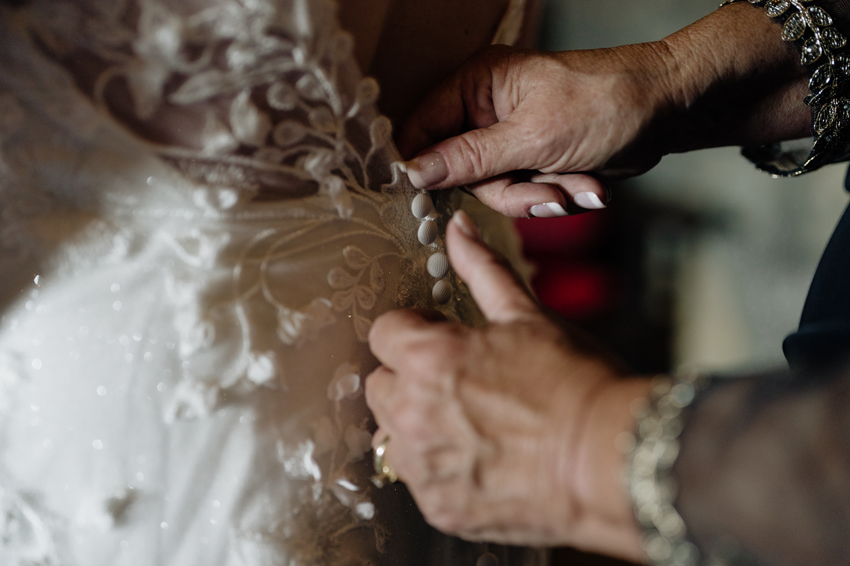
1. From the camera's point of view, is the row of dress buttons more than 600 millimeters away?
No.
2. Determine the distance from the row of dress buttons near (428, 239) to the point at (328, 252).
Approximately 51 millimeters.
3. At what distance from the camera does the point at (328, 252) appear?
Looks like 247 millimeters.
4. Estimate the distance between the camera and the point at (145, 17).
About 199 millimeters.
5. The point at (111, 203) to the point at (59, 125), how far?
It's about 31 millimeters.
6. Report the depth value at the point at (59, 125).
I'd say 209 millimeters.
